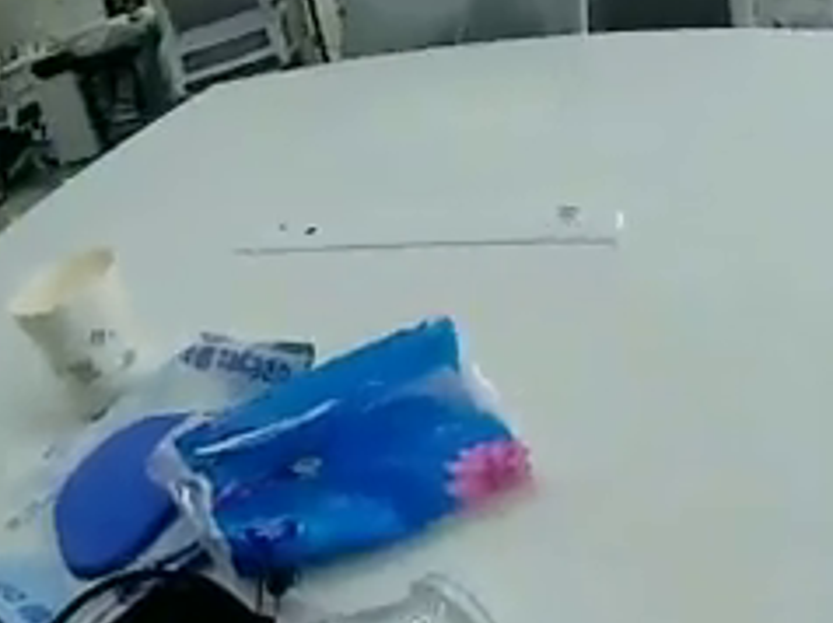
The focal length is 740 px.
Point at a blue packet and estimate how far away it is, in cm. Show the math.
Position in the image: (379, 442)
Edges: (198, 526), (488, 394)
Span in the image = sqrt((488 - 198)^2 + (526 - 394)^2) = 319 px
True span: about 13.8 cm
Depth = focal length * true span / span in the image = 740 * 13.8 / 319 = 32.0 cm
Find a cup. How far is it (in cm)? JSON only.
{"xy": [75, 316], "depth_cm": 38.9}
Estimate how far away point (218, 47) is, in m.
2.712
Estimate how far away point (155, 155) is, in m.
0.893
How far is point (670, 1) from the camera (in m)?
1.241
